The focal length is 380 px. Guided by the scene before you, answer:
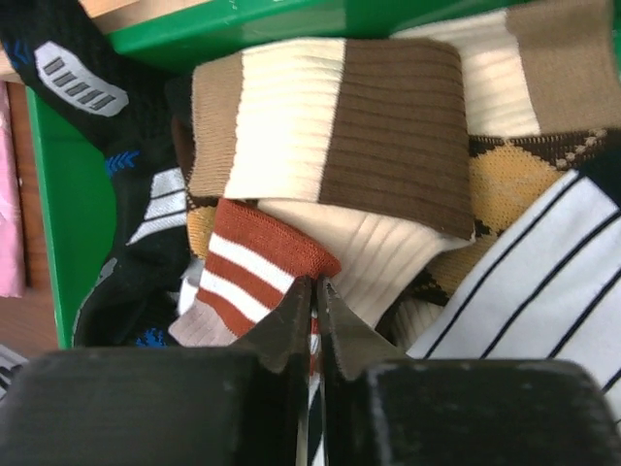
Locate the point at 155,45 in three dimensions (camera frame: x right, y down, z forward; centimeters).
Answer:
(-7.6, -9.0, 17.6)

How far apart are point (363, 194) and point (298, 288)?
0.141ft

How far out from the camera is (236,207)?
15.5cm

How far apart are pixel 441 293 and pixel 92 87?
0.694 feet

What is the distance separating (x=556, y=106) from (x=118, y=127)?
0.790 ft

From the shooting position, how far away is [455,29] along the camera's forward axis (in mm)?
138

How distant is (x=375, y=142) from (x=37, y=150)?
0.756ft

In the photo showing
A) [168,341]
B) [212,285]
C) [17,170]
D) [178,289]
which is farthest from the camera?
[17,170]

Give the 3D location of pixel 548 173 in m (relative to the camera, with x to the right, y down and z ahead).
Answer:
(0.081, -0.023, 0.132)

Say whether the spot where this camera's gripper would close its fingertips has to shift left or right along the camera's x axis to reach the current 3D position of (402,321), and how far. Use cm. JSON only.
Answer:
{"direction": "right", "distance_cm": 3.9}

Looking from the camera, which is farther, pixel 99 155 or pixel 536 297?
pixel 99 155

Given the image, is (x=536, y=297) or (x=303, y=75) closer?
(x=536, y=297)

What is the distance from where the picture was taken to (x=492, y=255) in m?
0.14

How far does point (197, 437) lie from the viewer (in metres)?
0.03

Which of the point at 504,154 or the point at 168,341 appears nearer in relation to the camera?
the point at 504,154

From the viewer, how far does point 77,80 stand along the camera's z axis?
20.4 centimetres

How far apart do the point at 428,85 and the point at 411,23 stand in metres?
0.02

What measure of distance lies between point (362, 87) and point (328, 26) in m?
0.03

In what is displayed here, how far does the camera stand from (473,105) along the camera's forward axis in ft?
0.49

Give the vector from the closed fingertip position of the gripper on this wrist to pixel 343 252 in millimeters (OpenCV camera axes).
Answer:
(11, -12, 3)

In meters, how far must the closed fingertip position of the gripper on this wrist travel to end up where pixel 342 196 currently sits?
0.04

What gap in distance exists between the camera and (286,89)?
0.15m

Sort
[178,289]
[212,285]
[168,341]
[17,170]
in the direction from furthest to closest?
[17,170] → [178,289] → [168,341] → [212,285]

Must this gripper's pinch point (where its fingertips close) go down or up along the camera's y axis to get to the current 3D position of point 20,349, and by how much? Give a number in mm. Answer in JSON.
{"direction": "down", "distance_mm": 121}

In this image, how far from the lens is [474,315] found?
140mm

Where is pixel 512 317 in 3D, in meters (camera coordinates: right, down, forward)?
(0.068, 0.028, 0.133)

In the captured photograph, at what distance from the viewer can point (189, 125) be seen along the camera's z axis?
0.643ft
